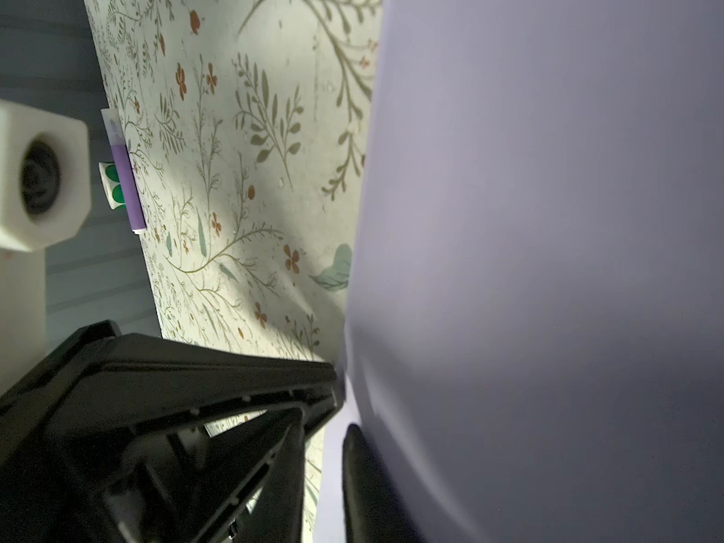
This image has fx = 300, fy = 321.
**Question:** Does the point at <650, 129> fall at a range of less than 2 cm from the camera? Format: JSON
**Answer:** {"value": false}

**Question:** Does the point at <317, 93> fall at a range of less than 5 cm from the camera? Format: JSON
**Answer:** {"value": false}

**Question:** Does the point at <229, 255> fall at a range of less than 40 cm from the camera? Format: JSON
**Answer:** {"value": true}

**Question:** Does the point at <527, 21> fall at a range of less than 10 cm from the camera? Format: JSON
**Answer:** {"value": true}

**Question:** Does the point at <179, 424> fall at a range of less than 11 cm from the camera? Format: JSON
**Answer:** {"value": true}

**Question:** Does the point at <272, 444> fall at a range of less than 5 cm from the camera? Format: JSON
**Answer:** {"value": false}

**Question:** Estimate depth: the point at <264, 340>. Use cm. Format: JSON
**Answer:** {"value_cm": 16.9}

**Question:** How far is the point at <264, 340> away from the point at <179, 424>? Use cm. Format: JSON
**Answer:** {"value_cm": 9.4}

